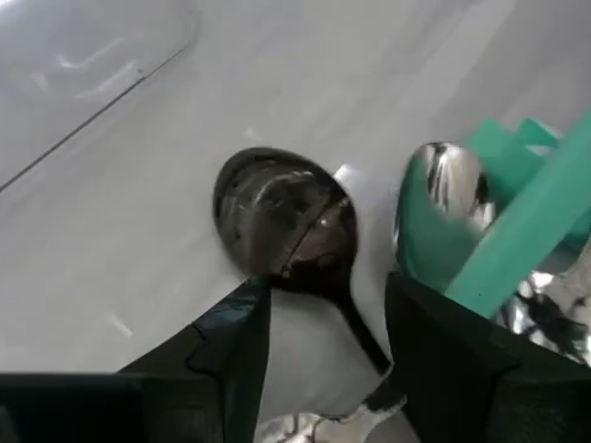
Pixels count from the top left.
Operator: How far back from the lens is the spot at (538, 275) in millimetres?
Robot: 113
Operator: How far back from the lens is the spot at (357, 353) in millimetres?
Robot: 111
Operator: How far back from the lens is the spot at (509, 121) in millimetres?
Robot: 151
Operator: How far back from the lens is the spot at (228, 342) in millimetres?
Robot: 66
